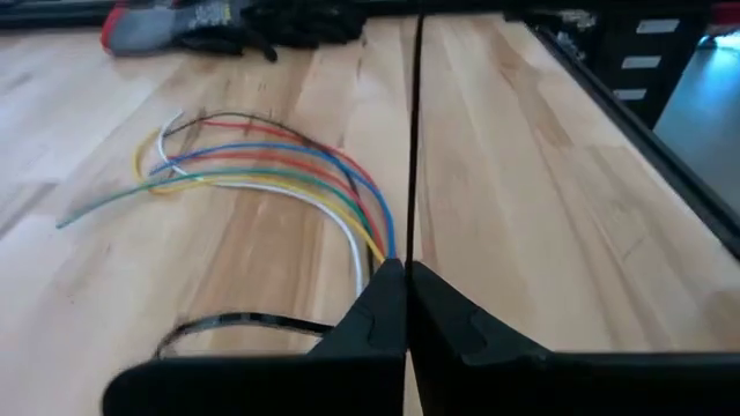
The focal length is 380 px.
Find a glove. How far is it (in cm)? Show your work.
Location: (201, 27)
Edge pixels: (105, 24), (254, 30)
Apparent span = sqrt((254 - 105)^2 + (30 - 24)^2) = 149 px
Physical span ≈ 16.3 cm
Depth = focal length * physical span / apparent span = 380 * 16.3 / 149 = 41.6 cm
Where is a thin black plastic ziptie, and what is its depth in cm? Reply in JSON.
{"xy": [235, 318], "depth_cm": 15.8}
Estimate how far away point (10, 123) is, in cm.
29.8
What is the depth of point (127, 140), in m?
0.270
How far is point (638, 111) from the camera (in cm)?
51.5
